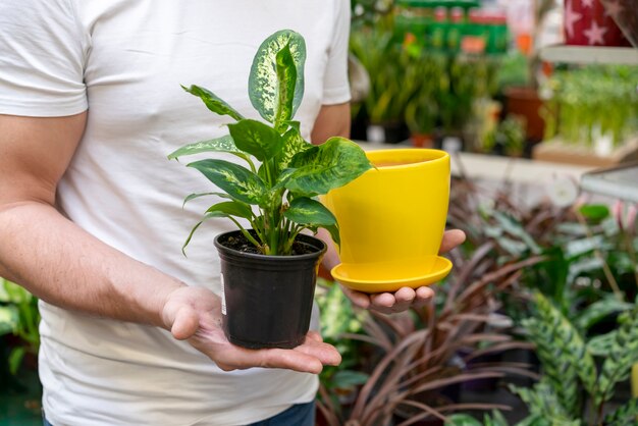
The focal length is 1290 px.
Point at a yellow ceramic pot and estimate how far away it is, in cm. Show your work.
Position in the image: (393, 221)
Edges: (369, 291), (418, 149)
Size in the image = sqrt((418 - 369)^2 + (291 - 149)^2) = 150 px
Physical size: about 17.3 cm
Distance = focal length * physical size / size in the image = 1290 * 17.3 / 150 = 148.8 cm
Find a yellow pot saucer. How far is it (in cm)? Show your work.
Position in the image: (391, 274)
Edges: (334, 278), (450, 269)
Size in the image = sqrt((450 - 334)^2 + (278 - 269)^2) = 116 px
Physical size: about 13.5 cm
Distance = focal length * physical size / size in the image = 1290 * 13.5 / 116 = 150.1 cm
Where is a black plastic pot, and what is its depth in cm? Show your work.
Position in the image: (268, 294)
Edges: (248, 347), (299, 235)
Size in the image = sqrt((299 - 248)^2 + (347 - 235)^2) = 123 px
Physical size: about 13.0 cm
Distance = focal length * physical size / size in the image = 1290 * 13.0 / 123 = 136.3 cm
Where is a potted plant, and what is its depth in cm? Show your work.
Position in the image: (272, 201)
Edges: (266, 344), (275, 33)
Size in the image = sqrt((275 - 266)^2 + (344 - 33)^2) = 311 px
Physical size: about 33.1 cm
Distance = focal length * physical size / size in the image = 1290 * 33.1 / 311 = 137.3 cm
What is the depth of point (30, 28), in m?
1.402
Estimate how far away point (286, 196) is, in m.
1.402
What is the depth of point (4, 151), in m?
1.419
